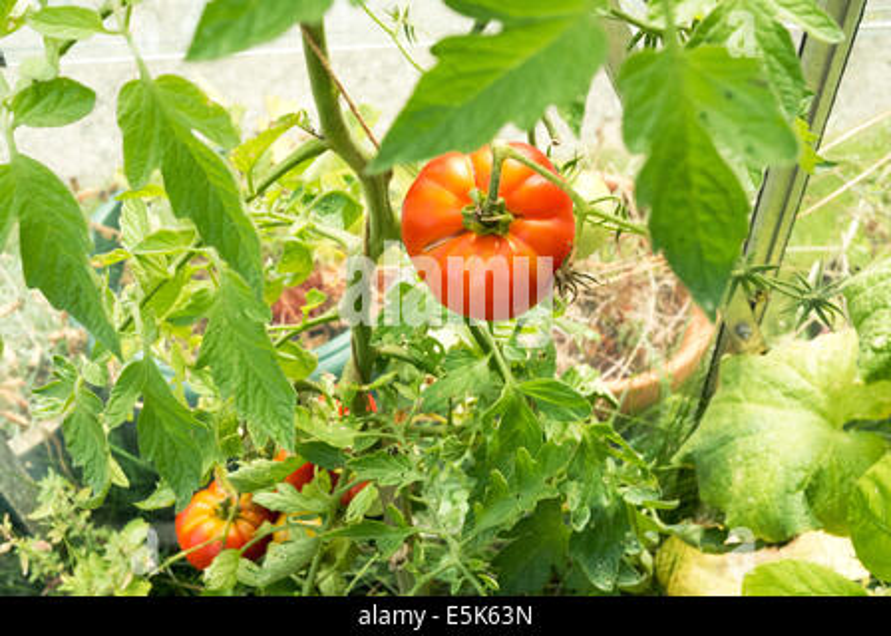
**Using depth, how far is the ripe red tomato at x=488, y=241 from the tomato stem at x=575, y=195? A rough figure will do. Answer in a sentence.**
In the real scene, the ripe red tomato at x=488, y=241 and the tomato stem at x=575, y=195 are separated by 6 centimeters, point to point.

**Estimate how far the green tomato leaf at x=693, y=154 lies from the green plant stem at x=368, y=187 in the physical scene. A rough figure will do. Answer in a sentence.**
The 3D distance between the green plant stem at x=368, y=187 and the green tomato leaf at x=693, y=154 comes to 29 centimeters.

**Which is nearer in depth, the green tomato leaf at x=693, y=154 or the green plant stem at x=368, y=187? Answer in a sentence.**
Out of the green tomato leaf at x=693, y=154 and the green plant stem at x=368, y=187, closest to the camera is the green tomato leaf.

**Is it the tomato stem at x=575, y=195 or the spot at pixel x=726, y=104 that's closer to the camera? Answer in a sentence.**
Looking at the tomato stem at x=575, y=195 and the spot at pixel x=726, y=104, what sits nearer the lens is the spot at pixel x=726, y=104.

